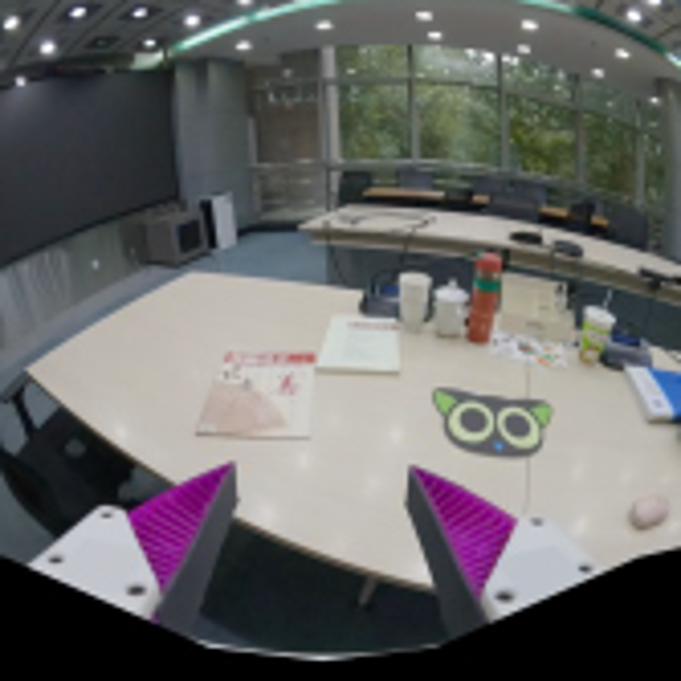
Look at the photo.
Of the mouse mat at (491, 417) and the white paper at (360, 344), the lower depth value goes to the mouse mat.
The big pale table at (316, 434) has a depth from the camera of sixty-one centimetres.
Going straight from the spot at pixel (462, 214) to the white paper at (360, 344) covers two hundred thirteen centimetres.
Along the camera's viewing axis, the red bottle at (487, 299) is eighty-one centimetres out.
